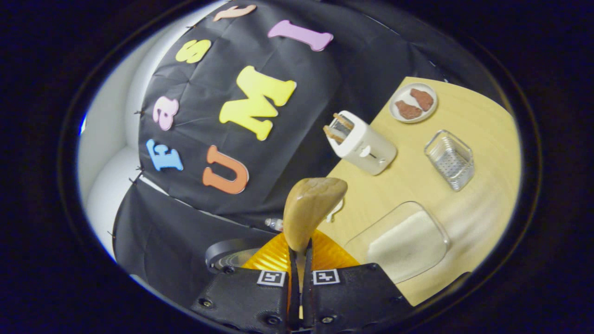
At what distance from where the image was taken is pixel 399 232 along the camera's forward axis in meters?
0.285

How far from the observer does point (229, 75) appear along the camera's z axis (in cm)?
55.4

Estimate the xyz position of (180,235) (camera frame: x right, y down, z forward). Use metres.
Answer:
(-0.869, 0.551, 0.741)

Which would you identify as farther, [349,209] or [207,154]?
[207,154]

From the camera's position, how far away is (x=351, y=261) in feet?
0.259

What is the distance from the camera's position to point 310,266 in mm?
76

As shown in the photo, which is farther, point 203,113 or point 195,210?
point 195,210

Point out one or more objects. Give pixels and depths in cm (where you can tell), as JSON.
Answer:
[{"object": "white toaster", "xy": [364, 144], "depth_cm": 36.9}, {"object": "wooden spoon", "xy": [313, 204], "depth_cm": 8.7}, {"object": "metal chopstick holder", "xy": [450, 158]}, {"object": "little bottle", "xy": [274, 224], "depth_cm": 66.4}, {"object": "plate", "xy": [403, 95], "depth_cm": 40.3}, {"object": "glass rice container", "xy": [403, 241]}]

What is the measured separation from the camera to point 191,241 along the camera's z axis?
2.521 ft

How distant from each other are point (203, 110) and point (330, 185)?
2.824 ft

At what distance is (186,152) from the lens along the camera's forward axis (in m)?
0.753

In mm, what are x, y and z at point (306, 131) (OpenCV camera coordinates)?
(41, -218, 721)

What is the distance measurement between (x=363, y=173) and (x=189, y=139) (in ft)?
3.115

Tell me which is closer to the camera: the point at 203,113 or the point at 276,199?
the point at 203,113

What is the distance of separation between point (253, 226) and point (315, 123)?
0.982 meters

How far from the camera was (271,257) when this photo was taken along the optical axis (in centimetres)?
8.8

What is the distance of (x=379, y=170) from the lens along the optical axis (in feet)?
1.401

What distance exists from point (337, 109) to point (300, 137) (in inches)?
9.65
